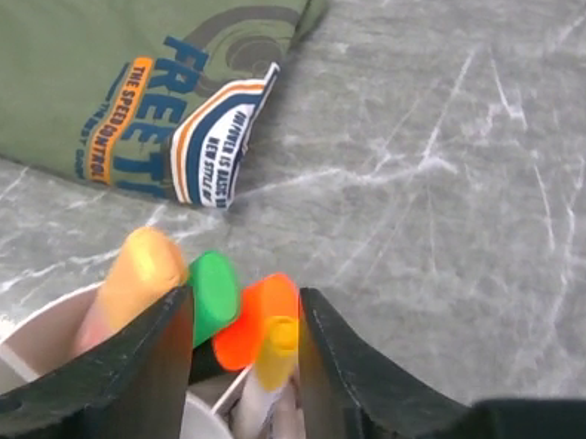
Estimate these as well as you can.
distance from fingertips to the olive-green cloth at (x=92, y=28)? Measure in millimetres.
263 mm
distance from fingertips to the yellow cap at (x=149, y=269)? Measure in millimetres.
42 mm
